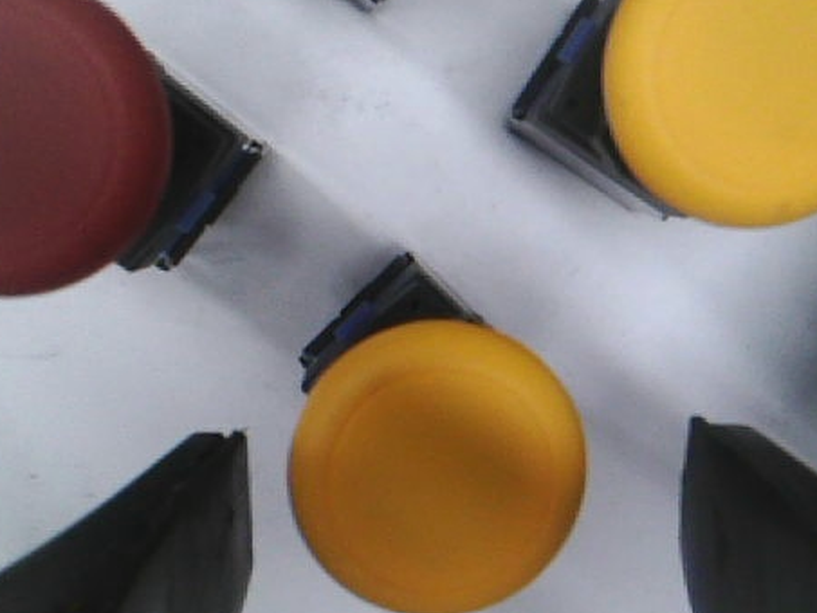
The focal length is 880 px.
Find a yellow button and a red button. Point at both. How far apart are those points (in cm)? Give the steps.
Yellow button: pixel (437, 453), depth ≈ 11.1 cm
Red button: pixel (27, 123), depth ≈ 10.2 cm
Offset in the image plane ≈ 6.1 cm
Depth offset = 11.1 − 10.2 = 0.9 cm
Total distance = √(offset in the image plane² + depth offset²) = √(6.1² + 0.9²) = 6.2 cm
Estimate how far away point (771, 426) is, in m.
0.193
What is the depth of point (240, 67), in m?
0.175
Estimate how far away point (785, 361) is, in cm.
19.2
